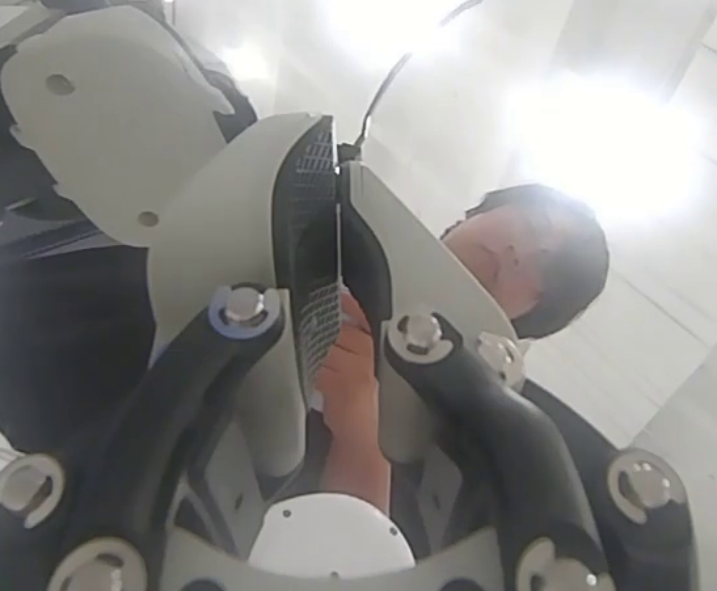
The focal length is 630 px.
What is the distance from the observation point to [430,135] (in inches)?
228.23

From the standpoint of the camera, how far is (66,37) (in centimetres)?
10.9

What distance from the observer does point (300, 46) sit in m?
6.13

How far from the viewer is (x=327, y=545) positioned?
1.397ft

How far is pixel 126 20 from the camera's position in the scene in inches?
4.51

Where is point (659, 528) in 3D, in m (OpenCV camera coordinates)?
(0.034, 0.026, 0.075)

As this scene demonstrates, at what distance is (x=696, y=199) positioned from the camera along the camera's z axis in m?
4.87

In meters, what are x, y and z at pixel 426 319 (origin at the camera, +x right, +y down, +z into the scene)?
(0.010, 0.003, 0.094)

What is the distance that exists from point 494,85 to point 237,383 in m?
5.41

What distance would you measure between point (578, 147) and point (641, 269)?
3.973ft

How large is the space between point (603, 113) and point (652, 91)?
422mm

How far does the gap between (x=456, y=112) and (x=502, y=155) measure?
1.853 ft

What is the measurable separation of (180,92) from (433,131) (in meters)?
5.88

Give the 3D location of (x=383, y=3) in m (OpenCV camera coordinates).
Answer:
(0.228, -2.566, 5.208)

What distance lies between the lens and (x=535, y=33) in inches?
181.44

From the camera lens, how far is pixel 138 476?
7.3 centimetres

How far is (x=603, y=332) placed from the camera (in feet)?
19.53
